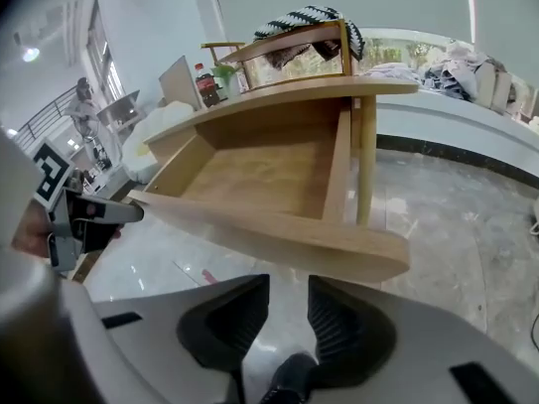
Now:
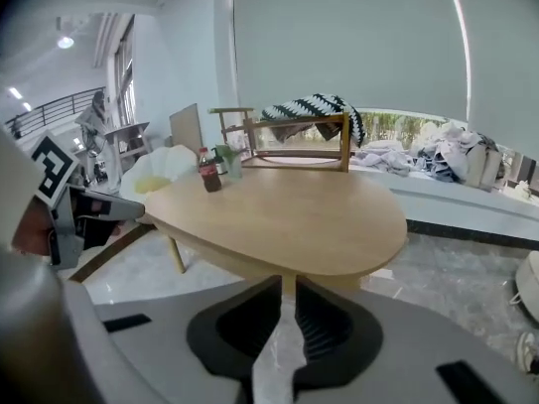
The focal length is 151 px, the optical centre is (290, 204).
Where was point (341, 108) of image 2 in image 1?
[336, 15]
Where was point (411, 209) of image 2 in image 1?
[422, 129]
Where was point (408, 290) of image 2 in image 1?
[427, 203]
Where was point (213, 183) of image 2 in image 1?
[212, 96]
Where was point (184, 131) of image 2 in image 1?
[176, 88]
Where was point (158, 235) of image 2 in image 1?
hidden
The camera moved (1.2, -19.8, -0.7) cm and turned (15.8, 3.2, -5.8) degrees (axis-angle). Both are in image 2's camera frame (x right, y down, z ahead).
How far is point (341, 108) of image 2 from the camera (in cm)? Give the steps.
In image 1: (336, 15)
Lens distortion: too large to triangulate
Estimated depth ≈ 52.5 cm
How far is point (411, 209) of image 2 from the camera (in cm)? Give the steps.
In image 1: (422, 129)
Lens distortion: too large to triangulate
Estimated depth ≈ 81.3 cm
